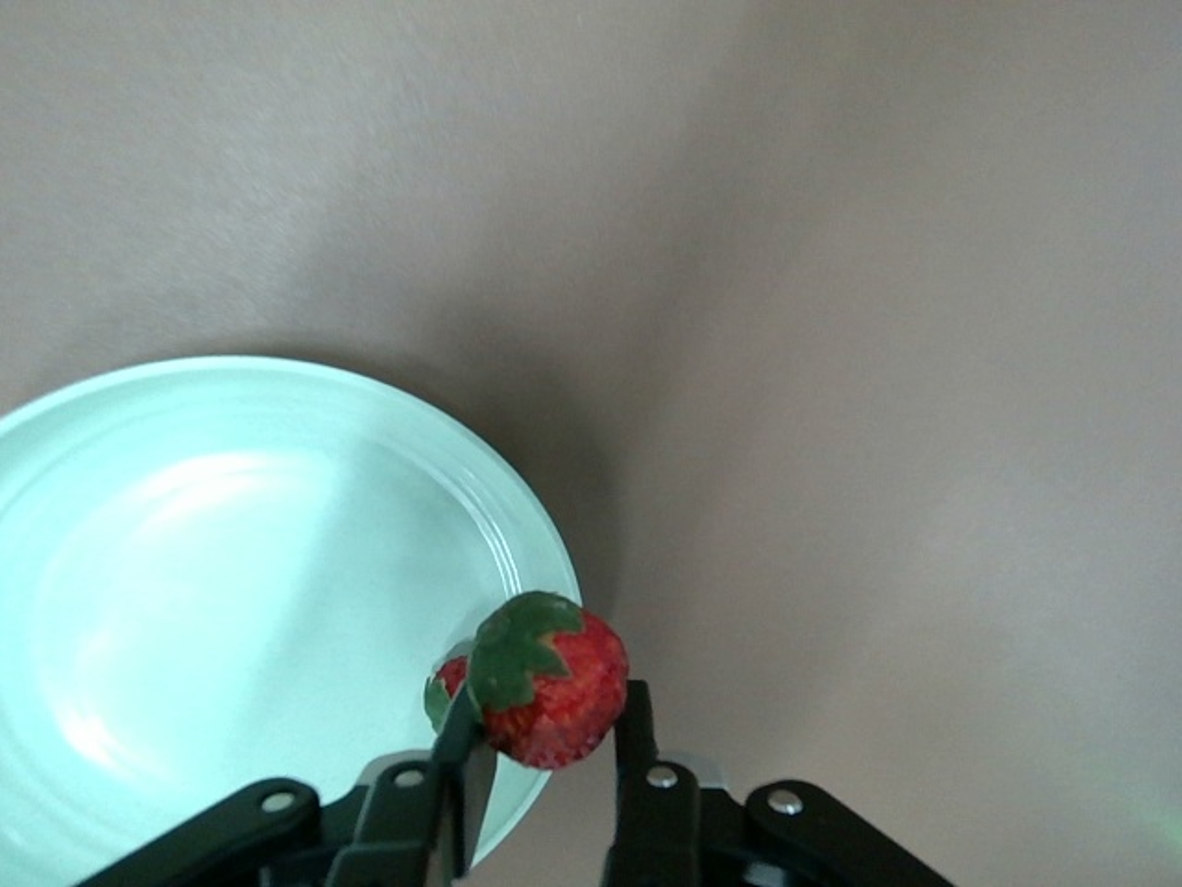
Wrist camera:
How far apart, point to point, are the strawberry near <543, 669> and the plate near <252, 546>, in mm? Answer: ~125 mm
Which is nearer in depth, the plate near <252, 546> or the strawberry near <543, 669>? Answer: The strawberry
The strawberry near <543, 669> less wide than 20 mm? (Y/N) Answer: N
